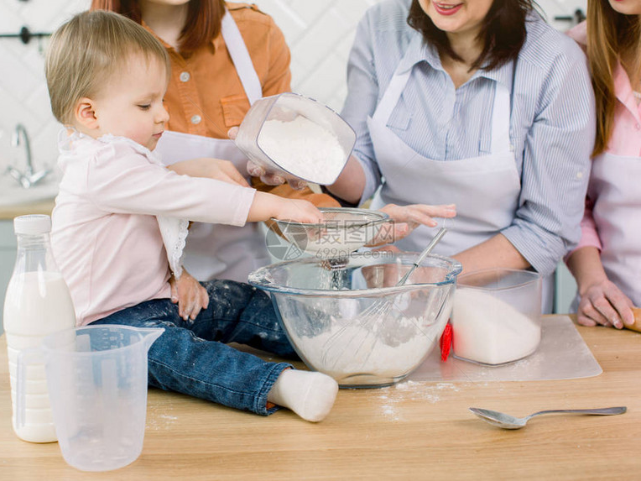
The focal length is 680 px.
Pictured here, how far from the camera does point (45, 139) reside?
2.71 m

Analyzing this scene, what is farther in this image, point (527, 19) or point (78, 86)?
point (527, 19)

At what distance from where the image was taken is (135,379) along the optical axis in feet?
2.54

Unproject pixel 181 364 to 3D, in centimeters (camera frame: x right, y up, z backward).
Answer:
(-19, -17, -94)

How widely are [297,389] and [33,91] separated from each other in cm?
226

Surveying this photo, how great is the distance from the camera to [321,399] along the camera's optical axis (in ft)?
2.80

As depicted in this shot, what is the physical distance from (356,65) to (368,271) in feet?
2.06

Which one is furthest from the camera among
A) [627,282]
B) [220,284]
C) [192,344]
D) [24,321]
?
[627,282]

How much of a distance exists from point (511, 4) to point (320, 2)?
142cm

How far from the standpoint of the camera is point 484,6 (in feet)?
4.38

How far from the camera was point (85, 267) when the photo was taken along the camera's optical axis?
1.05 meters

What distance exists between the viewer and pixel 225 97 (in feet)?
4.69

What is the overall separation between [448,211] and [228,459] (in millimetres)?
525

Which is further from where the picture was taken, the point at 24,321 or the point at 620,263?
the point at 620,263

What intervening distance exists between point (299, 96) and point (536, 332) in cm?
55

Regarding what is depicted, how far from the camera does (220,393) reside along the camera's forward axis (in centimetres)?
91

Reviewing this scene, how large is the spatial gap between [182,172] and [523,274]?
0.62 m

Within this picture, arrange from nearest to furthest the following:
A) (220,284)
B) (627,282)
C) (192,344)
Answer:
(192,344), (220,284), (627,282)

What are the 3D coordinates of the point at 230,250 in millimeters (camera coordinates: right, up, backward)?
(-199, -22, -1507)

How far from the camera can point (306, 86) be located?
273 centimetres

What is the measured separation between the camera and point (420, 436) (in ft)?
2.71

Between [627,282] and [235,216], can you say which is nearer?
[235,216]

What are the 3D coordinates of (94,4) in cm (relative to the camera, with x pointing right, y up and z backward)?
(-43, 45, -129)
